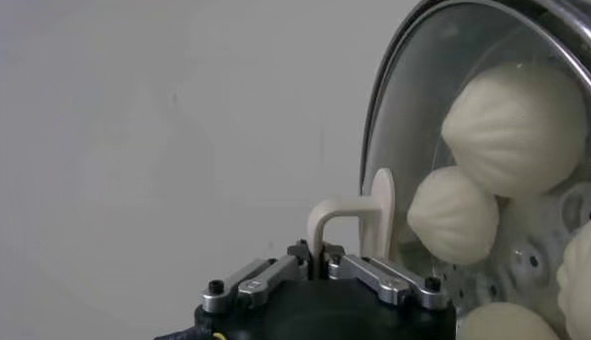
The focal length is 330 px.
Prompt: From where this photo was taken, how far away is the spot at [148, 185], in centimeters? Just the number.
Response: 49.9

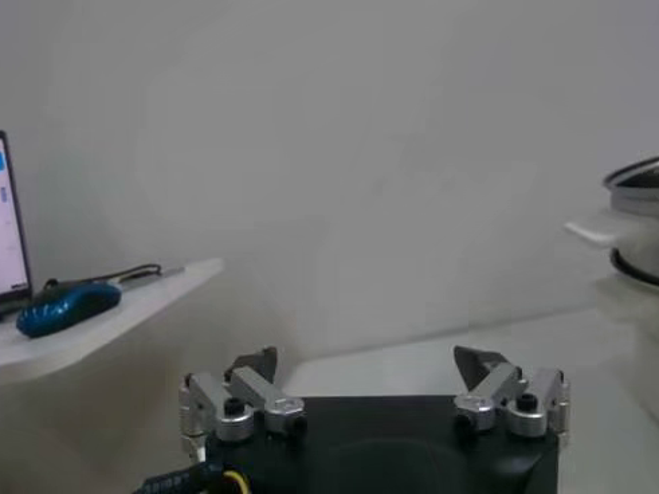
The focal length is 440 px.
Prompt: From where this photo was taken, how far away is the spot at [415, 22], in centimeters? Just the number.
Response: 62.7

